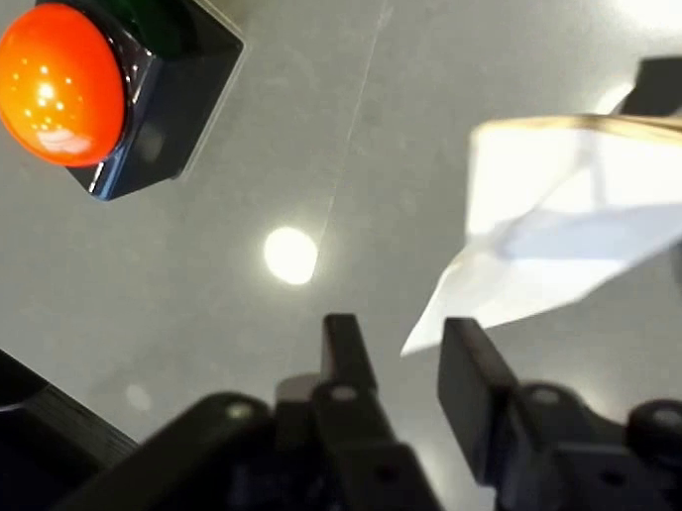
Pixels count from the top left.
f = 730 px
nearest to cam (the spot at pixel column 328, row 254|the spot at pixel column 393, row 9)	the spot at pixel column 393, row 9
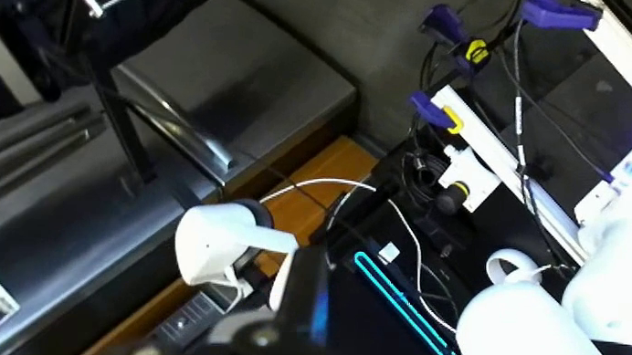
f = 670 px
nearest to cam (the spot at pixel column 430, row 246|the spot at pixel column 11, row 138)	the spot at pixel column 430, row 246
